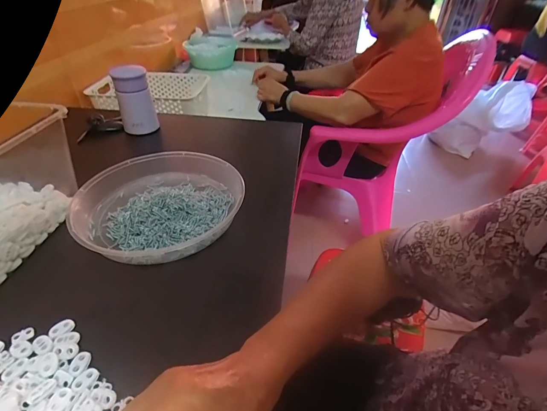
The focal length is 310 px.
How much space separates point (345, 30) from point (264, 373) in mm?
1960

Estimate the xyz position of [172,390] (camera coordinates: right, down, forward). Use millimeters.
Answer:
(-64, 118, 199)

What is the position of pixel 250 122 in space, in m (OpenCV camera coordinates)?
(-0.057, -0.202, 0.764)

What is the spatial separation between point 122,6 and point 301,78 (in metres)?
0.921

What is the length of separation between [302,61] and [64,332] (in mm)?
2097

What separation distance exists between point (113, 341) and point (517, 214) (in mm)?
431

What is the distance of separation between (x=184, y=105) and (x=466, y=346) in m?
0.824

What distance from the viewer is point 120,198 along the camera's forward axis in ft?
1.621

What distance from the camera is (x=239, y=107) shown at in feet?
3.572

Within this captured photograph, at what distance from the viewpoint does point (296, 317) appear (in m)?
0.273

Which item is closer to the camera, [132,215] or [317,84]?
[132,215]

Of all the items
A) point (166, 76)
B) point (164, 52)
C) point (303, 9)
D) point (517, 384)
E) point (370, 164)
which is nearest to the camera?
point (517, 384)

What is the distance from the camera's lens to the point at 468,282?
25.2 cm

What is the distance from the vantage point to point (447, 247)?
26.6cm

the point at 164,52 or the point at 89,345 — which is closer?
the point at 89,345

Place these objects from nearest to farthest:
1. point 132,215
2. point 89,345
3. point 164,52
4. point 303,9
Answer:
point 89,345, point 132,215, point 164,52, point 303,9

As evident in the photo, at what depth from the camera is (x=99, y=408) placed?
257 mm

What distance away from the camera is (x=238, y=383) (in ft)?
0.708

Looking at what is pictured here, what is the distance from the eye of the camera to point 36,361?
0.288m

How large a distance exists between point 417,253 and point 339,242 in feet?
3.675

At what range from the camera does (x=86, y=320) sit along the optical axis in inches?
14.58

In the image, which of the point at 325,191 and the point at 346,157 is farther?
the point at 325,191

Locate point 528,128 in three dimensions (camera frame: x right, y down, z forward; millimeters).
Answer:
(1812, -544, 2222)
